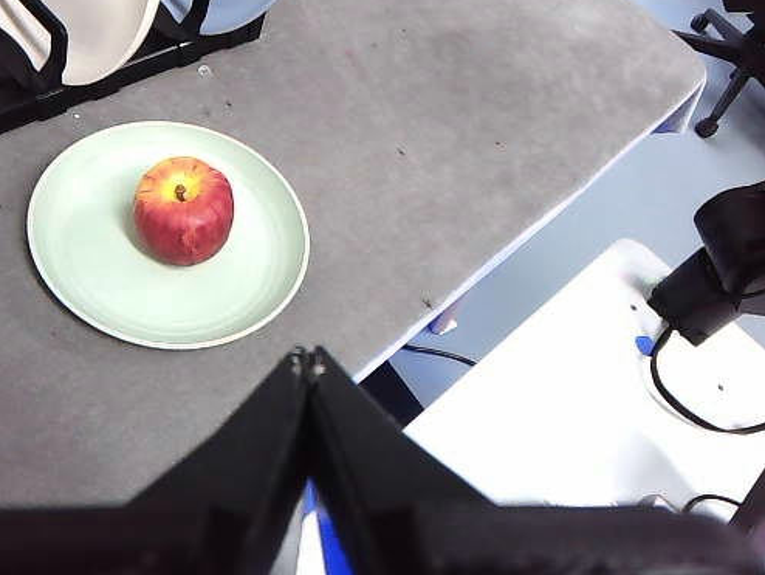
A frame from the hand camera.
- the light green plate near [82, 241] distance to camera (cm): 50.3
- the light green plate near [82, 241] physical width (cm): 19.9
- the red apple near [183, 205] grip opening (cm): 6.9
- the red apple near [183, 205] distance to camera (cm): 49.0
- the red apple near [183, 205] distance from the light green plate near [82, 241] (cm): 7.9
